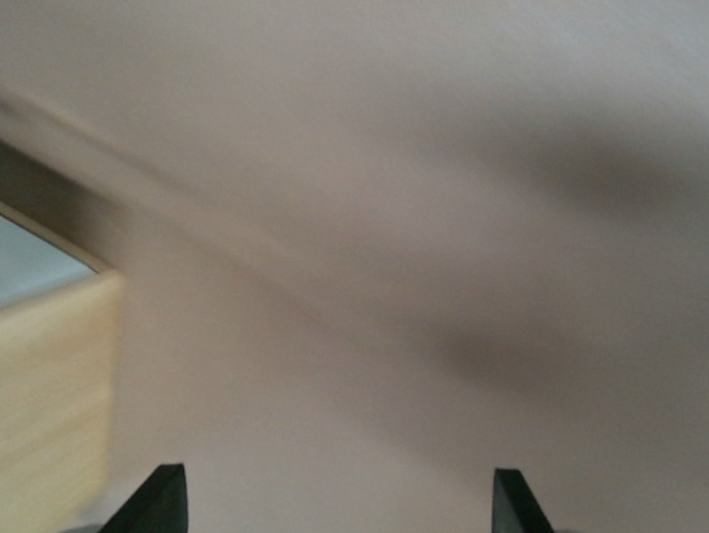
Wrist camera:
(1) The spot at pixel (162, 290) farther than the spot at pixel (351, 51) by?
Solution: 116 millimetres
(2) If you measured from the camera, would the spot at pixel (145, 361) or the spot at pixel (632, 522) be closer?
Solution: The spot at pixel (632, 522)
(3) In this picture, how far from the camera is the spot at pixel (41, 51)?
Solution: 367 millimetres
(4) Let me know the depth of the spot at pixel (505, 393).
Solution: 283 millimetres
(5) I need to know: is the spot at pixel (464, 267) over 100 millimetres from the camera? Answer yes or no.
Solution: Yes
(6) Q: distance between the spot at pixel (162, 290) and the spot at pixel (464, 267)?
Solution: 225 millimetres
